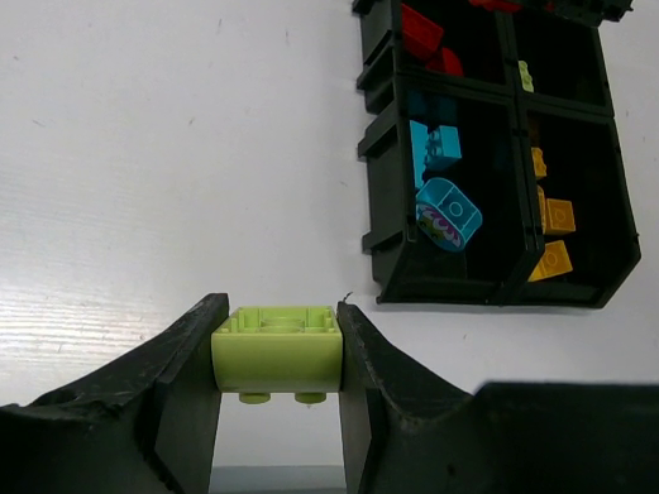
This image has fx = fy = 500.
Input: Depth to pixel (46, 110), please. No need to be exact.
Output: Roughly 15 in.
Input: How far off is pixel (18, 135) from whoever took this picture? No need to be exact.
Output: 14 in, roughly.
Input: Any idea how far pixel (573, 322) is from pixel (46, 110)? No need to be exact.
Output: That's roughly 20 in.
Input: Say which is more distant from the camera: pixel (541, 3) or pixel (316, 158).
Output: The more distant is pixel (316, 158).
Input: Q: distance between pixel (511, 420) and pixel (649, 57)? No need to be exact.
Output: Around 31 in, point to point.
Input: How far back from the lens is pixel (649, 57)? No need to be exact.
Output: That's 26 in.
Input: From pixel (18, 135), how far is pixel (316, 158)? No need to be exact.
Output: They're about 9 in apart.
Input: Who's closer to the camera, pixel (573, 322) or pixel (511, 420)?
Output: Pixel (511, 420) is in front.
